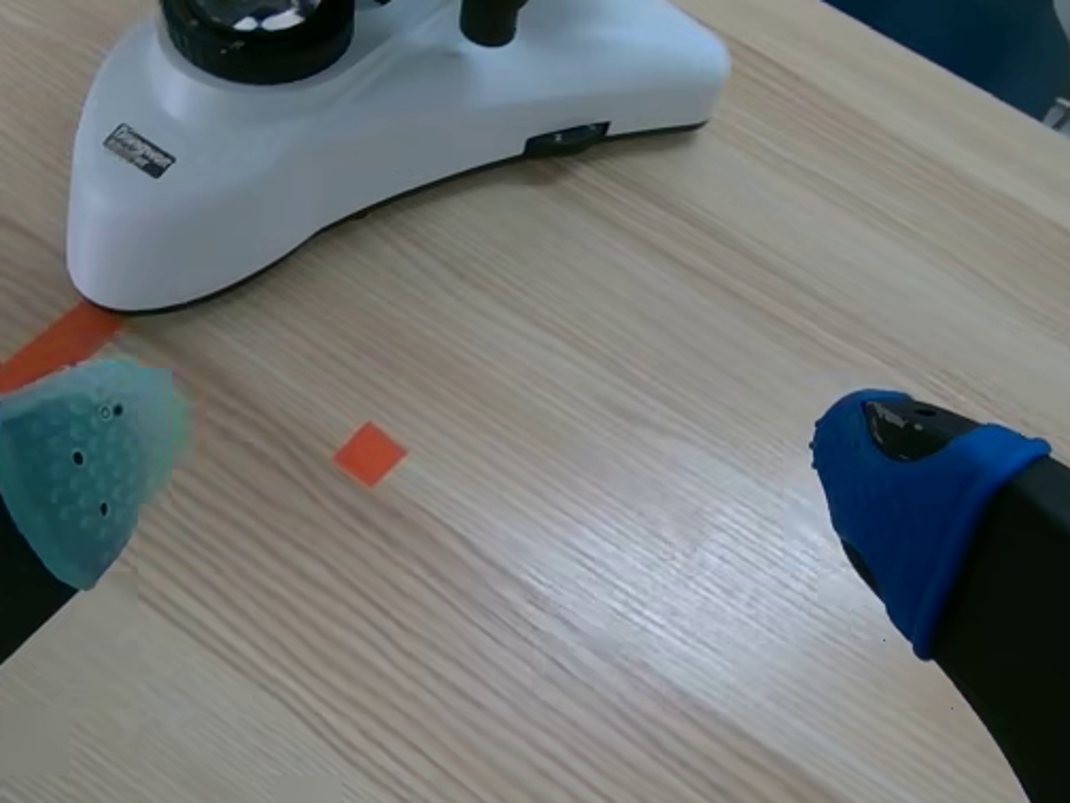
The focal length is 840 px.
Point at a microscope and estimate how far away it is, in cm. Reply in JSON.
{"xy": [344, 52], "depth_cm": 29.4}
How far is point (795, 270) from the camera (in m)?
0.387
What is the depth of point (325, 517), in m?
0.289
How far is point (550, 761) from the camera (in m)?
0.267
